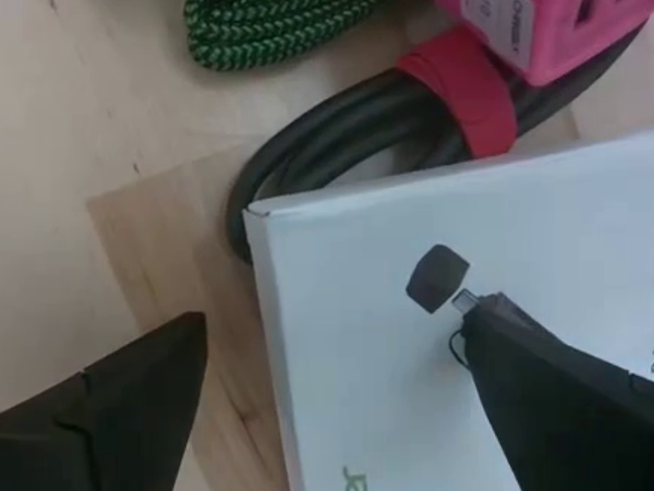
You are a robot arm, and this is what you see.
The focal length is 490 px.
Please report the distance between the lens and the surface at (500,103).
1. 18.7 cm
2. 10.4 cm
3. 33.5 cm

2

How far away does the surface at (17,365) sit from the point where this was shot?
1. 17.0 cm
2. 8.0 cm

2

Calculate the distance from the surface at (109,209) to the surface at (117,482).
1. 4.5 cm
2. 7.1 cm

1

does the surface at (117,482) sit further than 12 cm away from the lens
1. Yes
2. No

2

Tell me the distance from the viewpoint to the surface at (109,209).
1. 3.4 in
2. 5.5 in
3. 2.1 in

1

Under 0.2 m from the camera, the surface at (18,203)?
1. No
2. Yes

2

